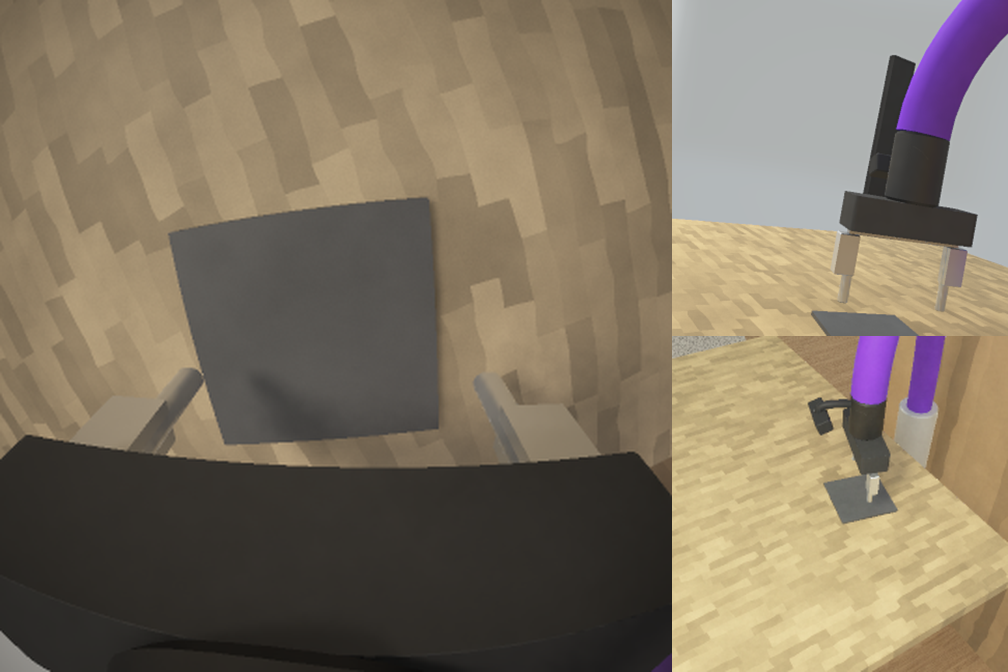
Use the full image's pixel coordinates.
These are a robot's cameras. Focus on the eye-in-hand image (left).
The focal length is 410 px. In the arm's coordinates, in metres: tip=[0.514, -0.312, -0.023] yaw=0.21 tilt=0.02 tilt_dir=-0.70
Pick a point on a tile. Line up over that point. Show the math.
Tile: pixel (314, 321)
Where the gripper would land: (339, 345)
Offset right in the picture ≈ -0.011 m
Offset up in the picture ≈ 0.011 m
Picture right, in the arm's axes = (cos(yaw), sin(yaw)) = (cos(0.21), sin(0.21)) = (0.978, 0.208)
Picture up, in the arm's axes = (-sin(yaw), cos(yaw)) = (-0.208, 0.978)
Move = offset right × picture right + offset up × picture up = -0.011 × (0.978, 0.208) + 0.011 × (-0.208, 0.978) = (-0.013, 0.008) m
New position = tip + move = (0.514, -0.312) + (-0.013, 0.008) = (0.501, -0.304) m
Distance to move = √((-0.013)² + 0.008²) = 0.015 m
Lined up to begin with (within 0.02 m)? 0.015 < 0.02, so yes
